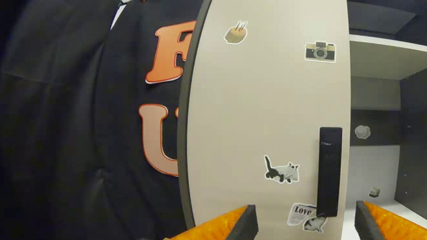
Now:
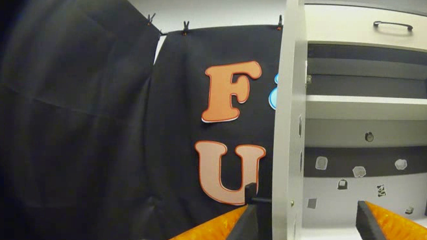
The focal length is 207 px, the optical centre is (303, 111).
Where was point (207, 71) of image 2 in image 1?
[157, 32]
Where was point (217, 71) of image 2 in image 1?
[166, 31]
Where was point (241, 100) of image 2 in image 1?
[185, 57]
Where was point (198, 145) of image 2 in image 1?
[142, 109]
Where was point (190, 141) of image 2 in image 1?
[135, 106]
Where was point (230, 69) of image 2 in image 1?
[179, 28]
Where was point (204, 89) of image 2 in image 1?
[151, 50]
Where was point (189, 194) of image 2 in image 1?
[136, 165]
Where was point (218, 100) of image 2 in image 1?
[163, 60]
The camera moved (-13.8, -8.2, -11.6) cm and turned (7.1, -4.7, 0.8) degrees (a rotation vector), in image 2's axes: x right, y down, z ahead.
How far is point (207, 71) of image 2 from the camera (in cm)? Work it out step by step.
Same point in image 1: (157, 32)
Lens distortion: too large to triangulate
Depth ≈ 92.0 cm
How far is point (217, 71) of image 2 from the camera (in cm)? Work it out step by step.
Same point in image 1: (166, 31)
Lens distortion: too large to triangulate
Depth ≈ 92.4 cm
